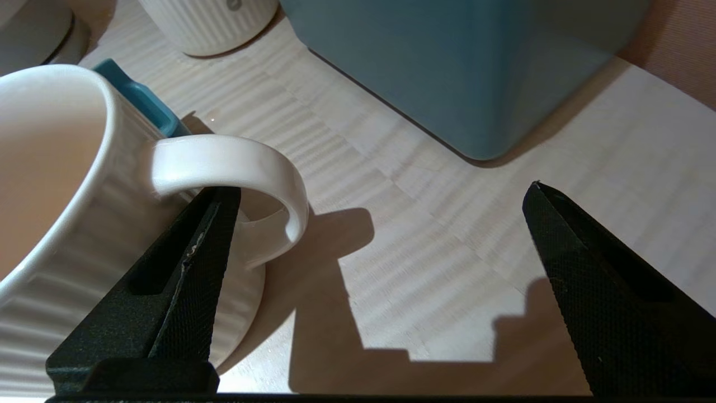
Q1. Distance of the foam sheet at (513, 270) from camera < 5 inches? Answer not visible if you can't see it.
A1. not visible

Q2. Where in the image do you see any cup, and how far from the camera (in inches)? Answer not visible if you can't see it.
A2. (84, 224), 3.3 inches

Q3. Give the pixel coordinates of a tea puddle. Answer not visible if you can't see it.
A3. not visible

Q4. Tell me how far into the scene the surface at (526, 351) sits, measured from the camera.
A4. The depth is 4.9 inches.

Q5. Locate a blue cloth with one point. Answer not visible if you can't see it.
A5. not visible

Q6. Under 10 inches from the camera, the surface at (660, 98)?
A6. yes

